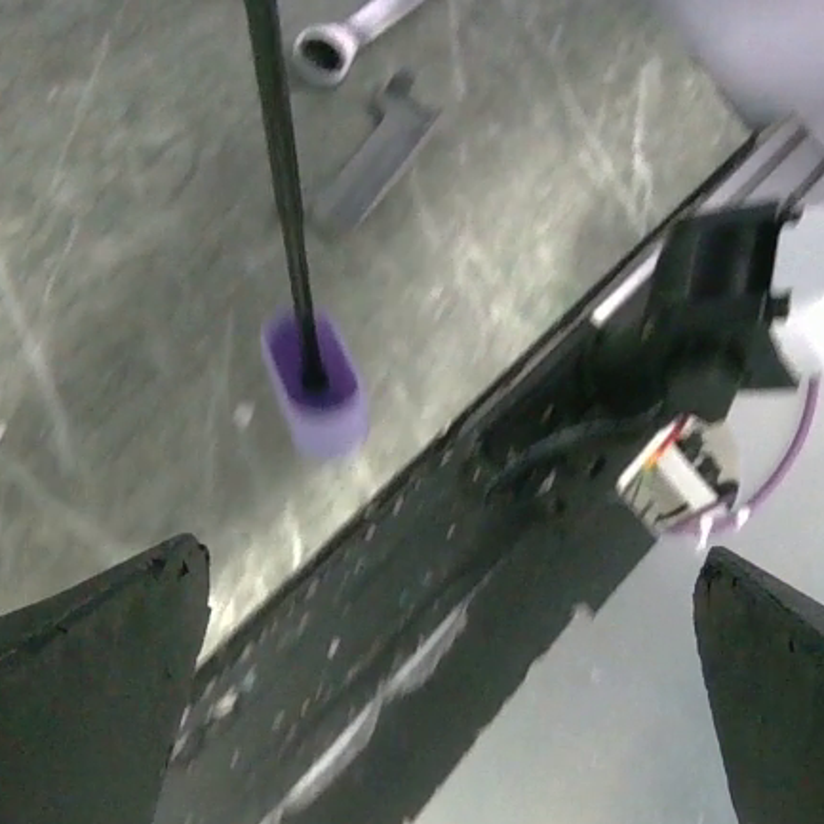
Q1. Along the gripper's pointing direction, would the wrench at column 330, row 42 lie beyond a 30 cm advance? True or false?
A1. true

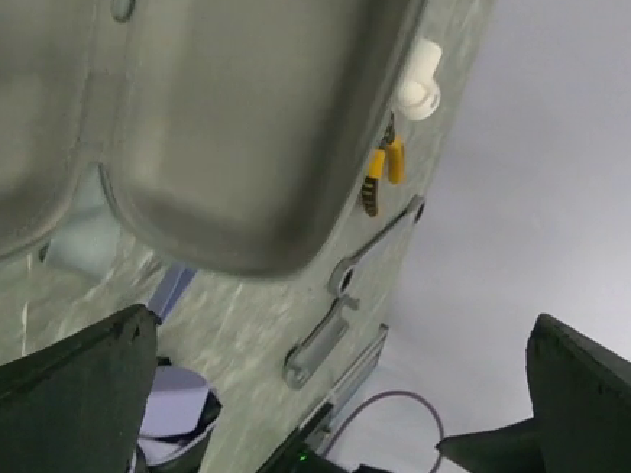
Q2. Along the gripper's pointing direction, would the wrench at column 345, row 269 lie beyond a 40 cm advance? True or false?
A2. false

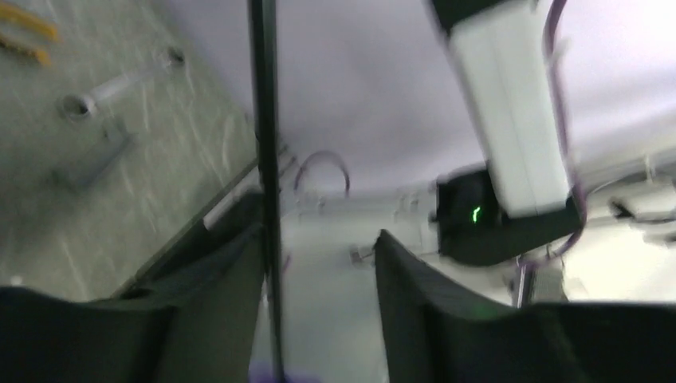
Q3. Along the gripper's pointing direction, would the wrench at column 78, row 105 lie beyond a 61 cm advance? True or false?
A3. false

